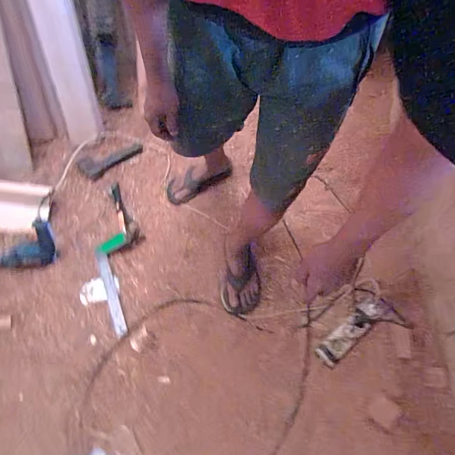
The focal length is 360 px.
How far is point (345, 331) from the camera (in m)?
1.091
